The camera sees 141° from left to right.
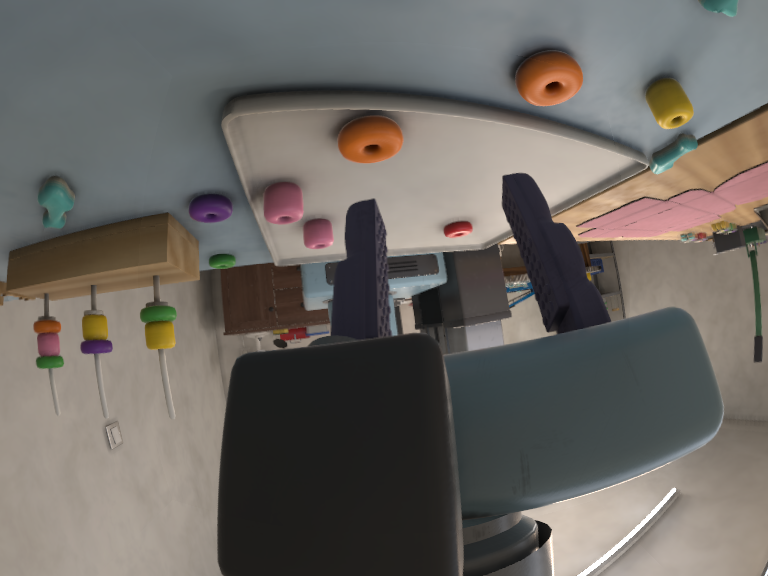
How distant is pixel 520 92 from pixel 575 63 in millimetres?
31

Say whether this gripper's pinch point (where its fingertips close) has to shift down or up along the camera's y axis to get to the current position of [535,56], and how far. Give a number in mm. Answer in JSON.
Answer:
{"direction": "up", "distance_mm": 71}

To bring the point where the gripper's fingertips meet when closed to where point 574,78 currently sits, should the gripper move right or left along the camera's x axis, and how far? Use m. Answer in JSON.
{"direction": "right", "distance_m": 0.085}

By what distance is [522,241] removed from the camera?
0.309ft

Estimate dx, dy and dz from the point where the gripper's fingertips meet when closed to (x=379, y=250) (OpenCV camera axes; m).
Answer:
(-0.001, 0.016, -0.016)

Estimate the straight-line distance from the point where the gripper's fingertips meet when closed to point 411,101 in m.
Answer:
0.06

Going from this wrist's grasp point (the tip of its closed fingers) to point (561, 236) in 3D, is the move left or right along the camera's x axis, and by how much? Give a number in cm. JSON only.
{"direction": "right", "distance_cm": 5.2}

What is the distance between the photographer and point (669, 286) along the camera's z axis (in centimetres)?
238.5

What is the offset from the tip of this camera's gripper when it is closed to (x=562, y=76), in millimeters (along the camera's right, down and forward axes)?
(78, -64, -17)

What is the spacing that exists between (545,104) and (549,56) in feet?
0.10

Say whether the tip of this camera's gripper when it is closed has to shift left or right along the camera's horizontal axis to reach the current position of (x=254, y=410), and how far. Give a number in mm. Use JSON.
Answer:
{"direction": "left", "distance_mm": 17}

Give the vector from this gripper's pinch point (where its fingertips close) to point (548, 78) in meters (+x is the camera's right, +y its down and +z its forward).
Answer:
(0.072, -0.063, -0.014)

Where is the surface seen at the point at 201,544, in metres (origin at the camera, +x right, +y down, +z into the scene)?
(-0.938, 1.318, 1.027)

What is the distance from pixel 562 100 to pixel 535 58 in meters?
0.03

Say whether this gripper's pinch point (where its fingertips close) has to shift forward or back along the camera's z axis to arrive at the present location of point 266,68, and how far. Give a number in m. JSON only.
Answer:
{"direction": "back", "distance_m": 0.019}

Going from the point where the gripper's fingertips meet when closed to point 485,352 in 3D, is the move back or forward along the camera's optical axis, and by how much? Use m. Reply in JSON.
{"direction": "back", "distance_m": 0.058}

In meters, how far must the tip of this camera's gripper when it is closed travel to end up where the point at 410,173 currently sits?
0.11

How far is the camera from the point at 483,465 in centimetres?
4.4

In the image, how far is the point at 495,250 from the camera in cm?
63.6

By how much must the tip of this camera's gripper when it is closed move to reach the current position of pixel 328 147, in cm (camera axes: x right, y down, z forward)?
(-3.0, -5.0, 4.4)
